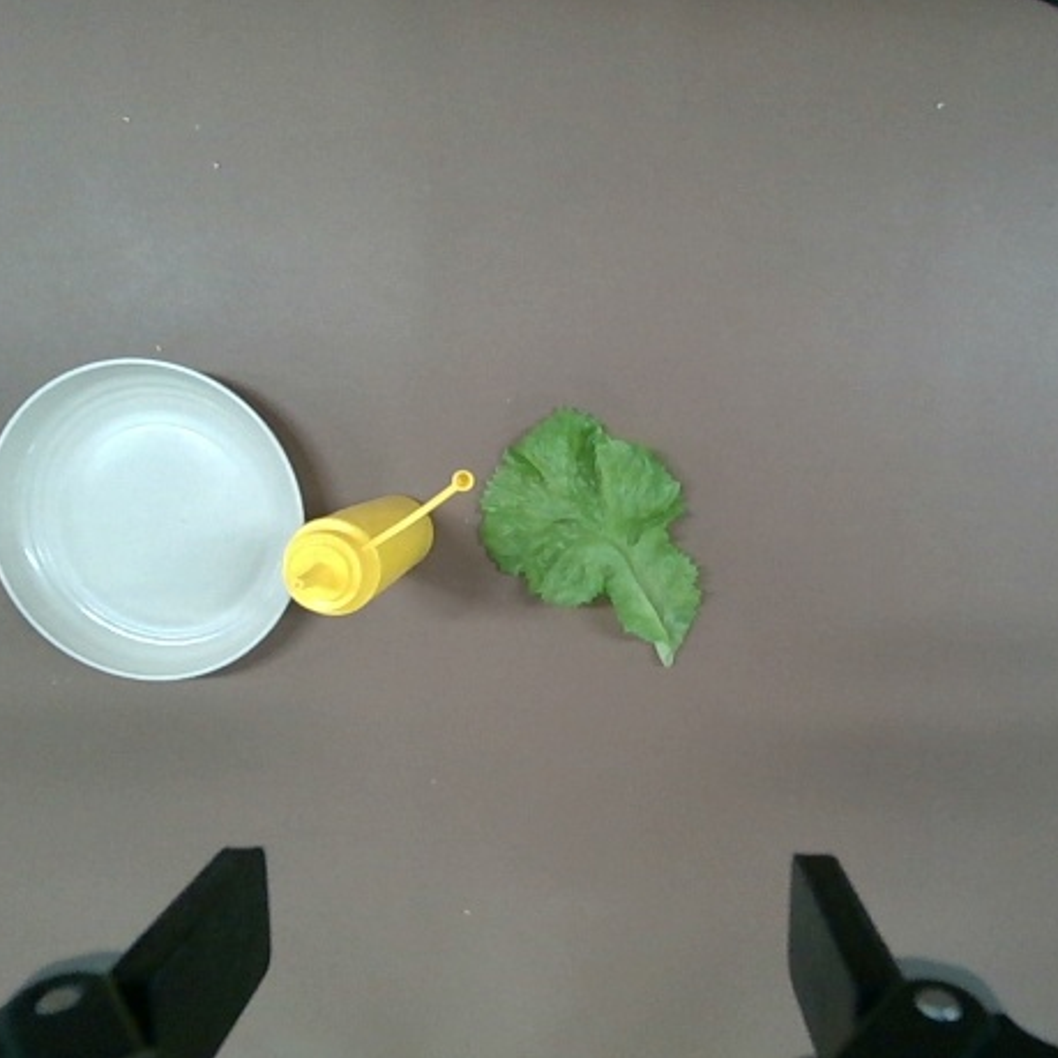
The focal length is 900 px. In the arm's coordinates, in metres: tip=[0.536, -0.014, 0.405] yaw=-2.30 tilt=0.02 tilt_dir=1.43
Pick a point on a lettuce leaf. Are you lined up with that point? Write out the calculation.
Lettuce leaf: pixel (582, 505)
Where the gripper would land: (584, 566)
Error right in the image: about -0.001 m
Error up in the image: about 0.037 m
Image right, in the arm's axes = (cos(yaw), sin(yaw)) = (cos(-2.30), sin(-2.30)) = (-0.666, -0.746)
Image up, in the arm's axes = (-sin(yaw), cos(yaw)) = (0.746, -0.666)
Move = error right * image right + error up * image up = -0.001 * (-0.666, -0.746) + 0.037 * (0.746, -0.666) = (0.028, -0.024) m
Target = tip + move = (0.536, -0.014) + (0.028, -0.024) = (0.564, -0.038) m
Length of the move = sqrt(0.028^2 + (-0.024)^2) = 0.037 m
Lined up (within 0.02 m)? 0.037 >= 0.02, so no
